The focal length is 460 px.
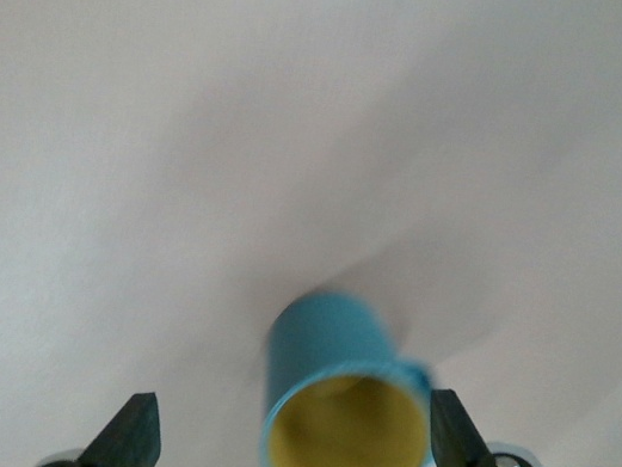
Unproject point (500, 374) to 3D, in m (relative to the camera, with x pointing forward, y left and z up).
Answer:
(0.317, -0.132, -0.098)

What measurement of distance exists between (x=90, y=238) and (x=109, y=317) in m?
0.051

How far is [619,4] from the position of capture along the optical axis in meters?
0.259

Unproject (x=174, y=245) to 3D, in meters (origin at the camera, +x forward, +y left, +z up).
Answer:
(0.280, 0.082, -0.007)

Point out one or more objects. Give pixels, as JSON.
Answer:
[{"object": "teal cup", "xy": [339, 419]}]

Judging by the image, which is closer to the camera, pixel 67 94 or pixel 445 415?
pixel 445 415

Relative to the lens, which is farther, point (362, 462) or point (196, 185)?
point (196, 185)

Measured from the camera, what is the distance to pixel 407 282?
0.296 m

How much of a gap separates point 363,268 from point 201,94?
0.462ft

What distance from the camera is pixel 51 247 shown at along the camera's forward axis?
27.6cm

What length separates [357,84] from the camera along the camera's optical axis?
0.861 feet

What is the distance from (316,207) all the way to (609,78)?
0.193m

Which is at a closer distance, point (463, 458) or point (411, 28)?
point (463, 458)

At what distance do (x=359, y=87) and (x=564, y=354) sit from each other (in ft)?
0.756

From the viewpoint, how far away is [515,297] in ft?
0.995

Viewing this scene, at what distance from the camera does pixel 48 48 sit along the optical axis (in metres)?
0.249

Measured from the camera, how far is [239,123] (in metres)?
0.264

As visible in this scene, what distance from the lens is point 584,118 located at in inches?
10.82
